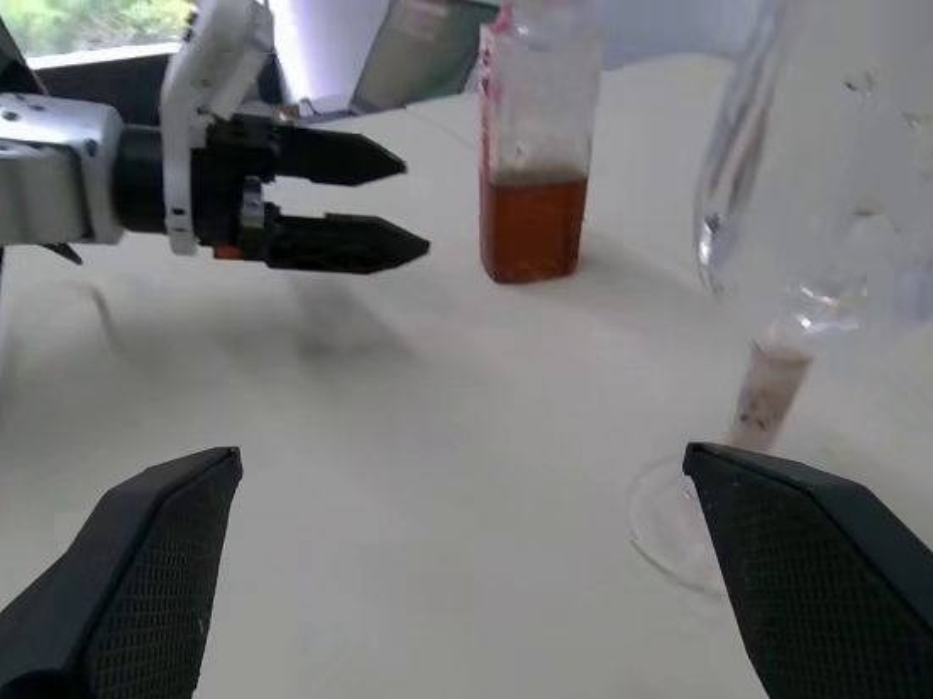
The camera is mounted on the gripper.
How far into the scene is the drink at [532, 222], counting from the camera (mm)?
Roughly 376 mm.

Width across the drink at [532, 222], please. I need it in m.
Roughly 0.056 m.

